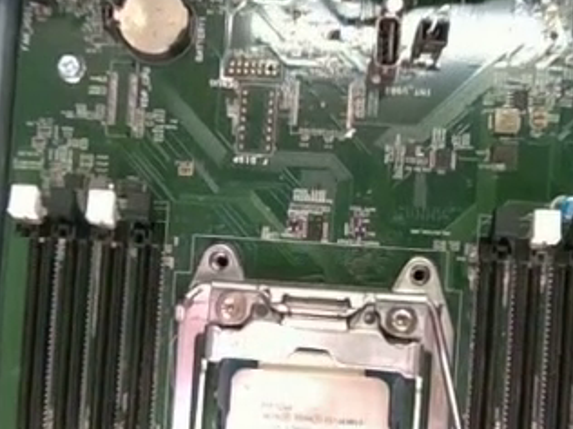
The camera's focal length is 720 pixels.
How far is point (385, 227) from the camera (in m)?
0.201
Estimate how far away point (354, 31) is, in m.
0.203
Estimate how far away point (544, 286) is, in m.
0.194
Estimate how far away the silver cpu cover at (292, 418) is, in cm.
19.8
